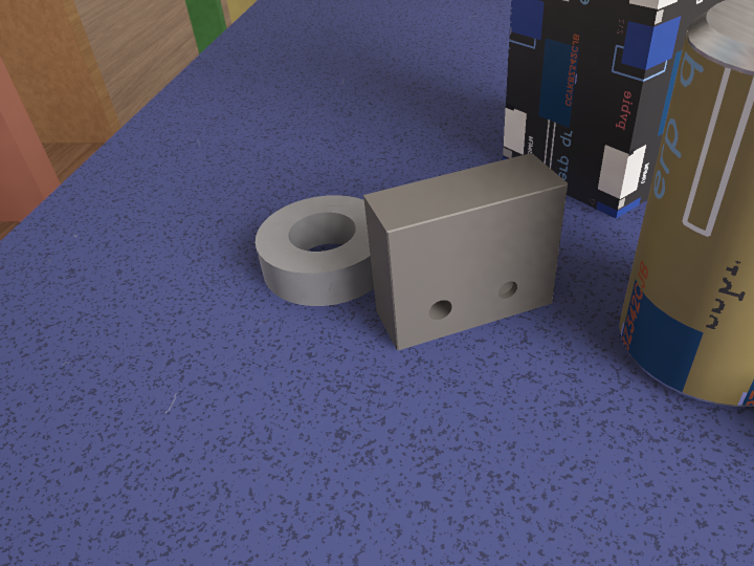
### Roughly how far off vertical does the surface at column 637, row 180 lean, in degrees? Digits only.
0

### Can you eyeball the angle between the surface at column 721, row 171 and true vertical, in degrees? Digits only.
0

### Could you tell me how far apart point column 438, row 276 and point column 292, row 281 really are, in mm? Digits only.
71

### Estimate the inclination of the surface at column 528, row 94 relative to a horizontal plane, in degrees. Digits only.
90

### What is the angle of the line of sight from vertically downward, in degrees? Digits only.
51

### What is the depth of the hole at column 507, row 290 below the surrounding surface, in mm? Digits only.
3

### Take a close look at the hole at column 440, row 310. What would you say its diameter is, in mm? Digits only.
10

